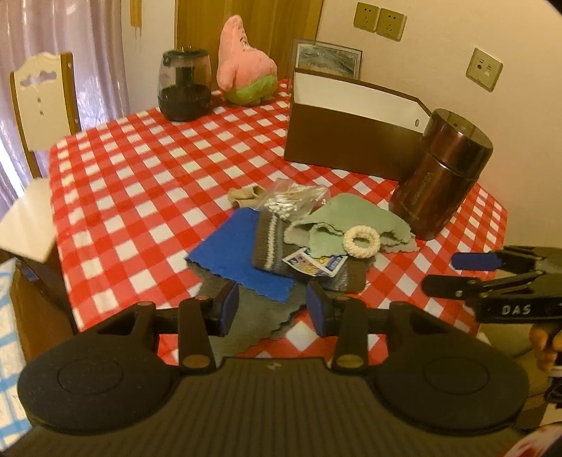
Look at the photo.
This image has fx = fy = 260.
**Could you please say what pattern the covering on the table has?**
It has a pattern of red and white checks.

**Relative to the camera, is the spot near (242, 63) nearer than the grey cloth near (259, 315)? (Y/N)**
N.

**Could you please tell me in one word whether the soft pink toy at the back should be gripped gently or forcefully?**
Gently.

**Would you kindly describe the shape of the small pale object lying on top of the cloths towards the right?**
It is shaped like a ring with an open middle.

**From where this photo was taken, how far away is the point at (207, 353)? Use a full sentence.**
Looking through the camera, the point at (207, 353) is about 0.06 metres away.

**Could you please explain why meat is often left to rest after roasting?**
Resting lets the juices settle back through the meat, so less is lost when it is carved.

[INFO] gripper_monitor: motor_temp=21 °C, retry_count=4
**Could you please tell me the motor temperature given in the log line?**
21 °C

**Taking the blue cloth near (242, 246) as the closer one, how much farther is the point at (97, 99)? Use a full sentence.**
From the viewpoint, the point at (97, 99) is farther than the blue cloth near (242, 246) by approximately 0.75 metres.

